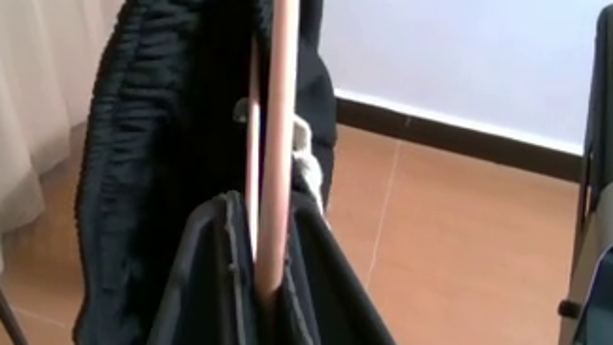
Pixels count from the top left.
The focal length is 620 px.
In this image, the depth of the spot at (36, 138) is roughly 1.34 m.
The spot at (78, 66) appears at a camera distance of 1.47 m.
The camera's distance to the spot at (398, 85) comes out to 1.62 m.
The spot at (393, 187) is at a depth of 1.62 m.
